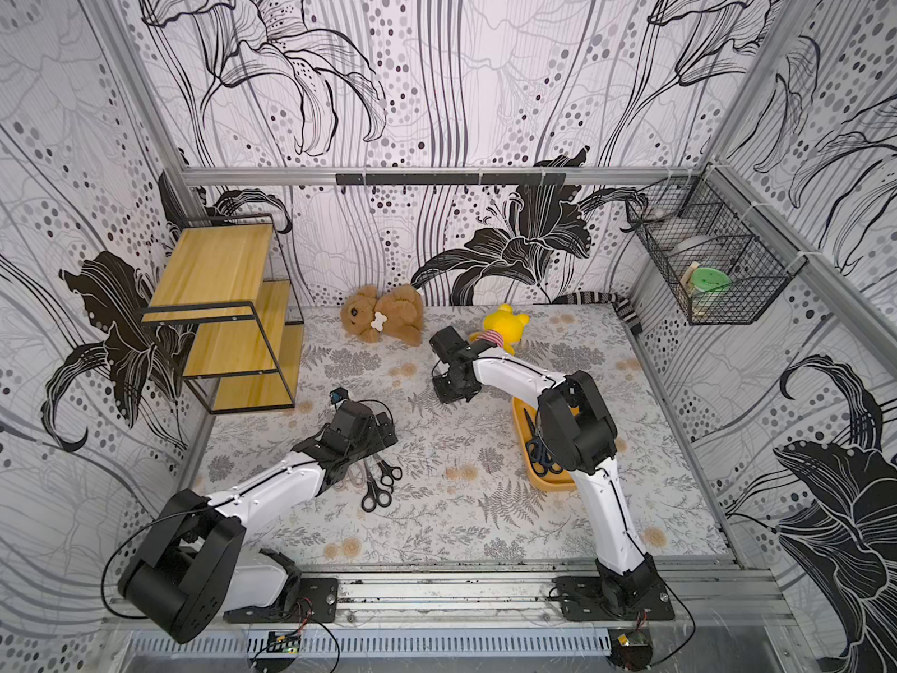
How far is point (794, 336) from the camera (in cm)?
73.7
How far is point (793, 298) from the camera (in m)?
0.73
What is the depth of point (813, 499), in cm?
69.5
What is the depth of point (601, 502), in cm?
61.9
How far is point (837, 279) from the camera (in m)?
0.65
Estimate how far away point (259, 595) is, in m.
0.60
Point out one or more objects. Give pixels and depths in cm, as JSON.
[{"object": "brown teddy bear", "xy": [398, 316], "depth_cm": 108.0}, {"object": "black wire basket", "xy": [724, 263], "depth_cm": 82.8}, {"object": "wooden tiered shelf", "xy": [231, 280], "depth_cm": 80.8}, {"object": "green lidded jar", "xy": [705, 279], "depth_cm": 81.2}]
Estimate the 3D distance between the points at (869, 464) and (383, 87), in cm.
103.5
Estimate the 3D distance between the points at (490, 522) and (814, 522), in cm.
54.6
